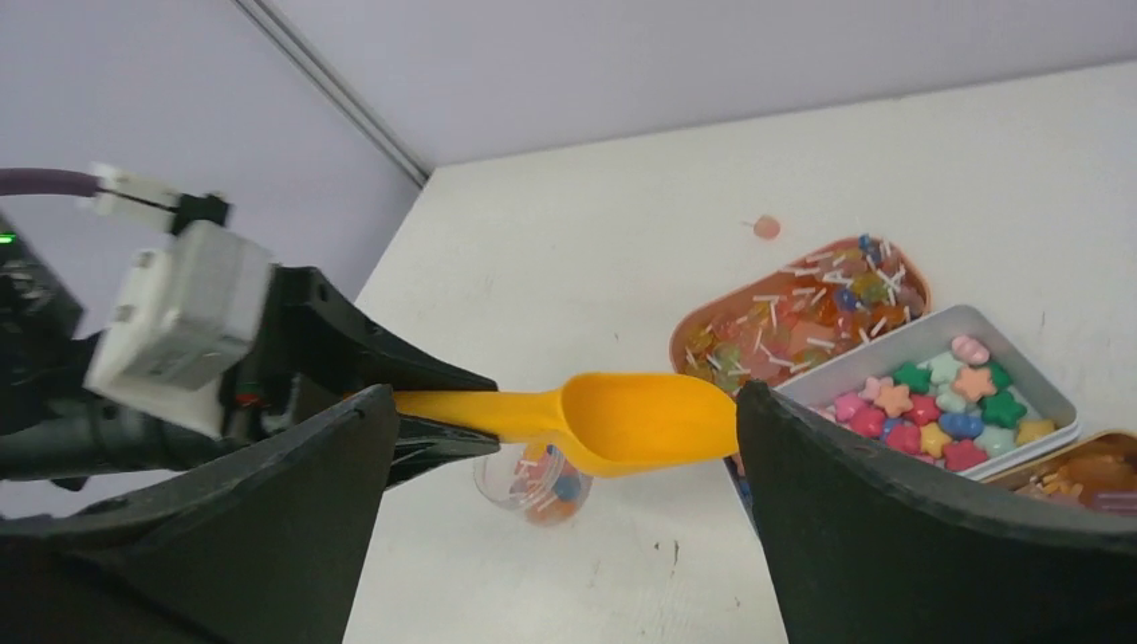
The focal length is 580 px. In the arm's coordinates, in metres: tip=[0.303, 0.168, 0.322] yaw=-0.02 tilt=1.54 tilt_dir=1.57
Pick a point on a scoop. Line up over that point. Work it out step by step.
Scoop: pixel (629, 423)
Where the gripper would land: (816, 613)
Gap right in the picture ≈ -0.048 m
Gap up in the picture ≈ 0.073 m
Picture right, in the arm's axes = (cos(yaw), sin(yaw)) = (cos(-0.02), sin(-0.02)) = (1.000, -0.020)
Picture up, in the arm's axes = (-sin(yaw), cos(yaw)) = (0.020, 1.000)
Move = gap right × picture right + gap up × picture up = -0.048 × (1.000, -0.020) + 0.073 × (0.020, 1.000) = (-0.047, 0.074) m
Target = tip + move = (0.303, 0.168) + (-0.047, 0.074) = (0.256, 0.242) m
Length of the move = √((-0.047)² + 0.074²) = 0.088 m
Lined up before moving (within 0.02 m)? 0.088 ≥ 0.02, so no
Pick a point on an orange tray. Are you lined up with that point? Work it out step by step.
Orange tray: pixel (736, 307)
Where the gripper would land: (816, 613)
Gap right in the picture ≈ -0.002 m
Gap up in the picture ≈ 0.229 m
Picture right, in the arm's axes = (cos(yaw), sin(yaw)) = (cos(-0.02), sin(-0.02)) = (1.000, -0.020)
Picture up, in the arm's axes = (-sin(yaw), cos(yaw)) = (0.020, 1.000)
Move = gap right × picture right + gap up × picture up = -0.002 × (1.000, -0.020) + 0.229 × (0.020, 1.000) = (0.003, 0.229) m
Target = tip + move = (0.303, 0.168) + (0.003, 0.229) = (0.306, 0.397) m
Length of the move = √(0.003² + 0.229²) = 0.229 m
Lined up (within 0.02 m)? 0.229 ≥ 0.02, so no
